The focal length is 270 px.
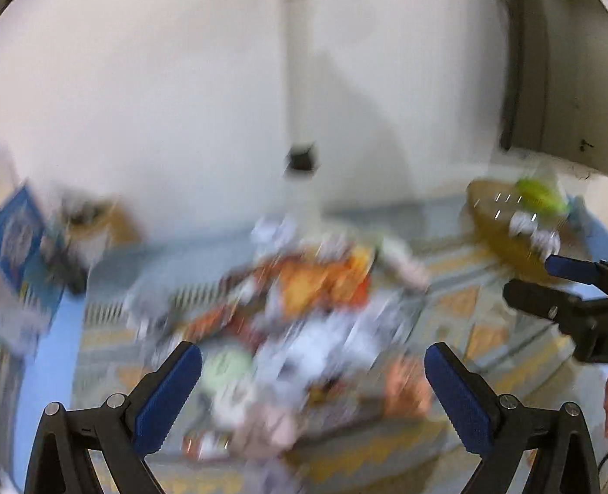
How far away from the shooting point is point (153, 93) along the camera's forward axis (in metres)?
0.235

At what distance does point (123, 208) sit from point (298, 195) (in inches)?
9.22

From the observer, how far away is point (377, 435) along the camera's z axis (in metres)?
0.174

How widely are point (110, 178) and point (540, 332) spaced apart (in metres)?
0.571

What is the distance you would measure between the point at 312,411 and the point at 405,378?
88mm

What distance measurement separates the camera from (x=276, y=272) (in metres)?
0.263

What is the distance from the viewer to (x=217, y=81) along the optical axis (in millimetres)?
260

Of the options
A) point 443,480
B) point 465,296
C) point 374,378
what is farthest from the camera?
point 465,296

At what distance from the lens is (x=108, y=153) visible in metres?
0.247

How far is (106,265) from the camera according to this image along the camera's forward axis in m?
0.321

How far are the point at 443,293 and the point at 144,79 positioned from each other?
43.4 centimetres

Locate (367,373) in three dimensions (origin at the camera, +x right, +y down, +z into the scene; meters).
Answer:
(0.058, 0.116, 0.221)

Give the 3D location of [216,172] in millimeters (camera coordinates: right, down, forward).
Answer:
(-114, -99, 328)

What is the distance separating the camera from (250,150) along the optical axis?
0.328 meters

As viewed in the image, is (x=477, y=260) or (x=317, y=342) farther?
(x=477, y=260)

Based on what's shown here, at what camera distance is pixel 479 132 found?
1.333ft

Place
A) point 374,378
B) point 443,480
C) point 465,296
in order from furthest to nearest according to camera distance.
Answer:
1. point 465,296
2. point 374,378
3. point 443,480

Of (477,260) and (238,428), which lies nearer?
(238,428)

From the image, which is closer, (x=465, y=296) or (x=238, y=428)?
(x=238, y=428)

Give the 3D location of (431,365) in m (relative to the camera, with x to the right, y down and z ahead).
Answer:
(0.055, 0.050, 0.097)

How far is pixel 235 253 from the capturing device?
0.360 m

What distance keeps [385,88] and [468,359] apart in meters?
0.376

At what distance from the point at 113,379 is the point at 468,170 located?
678mm
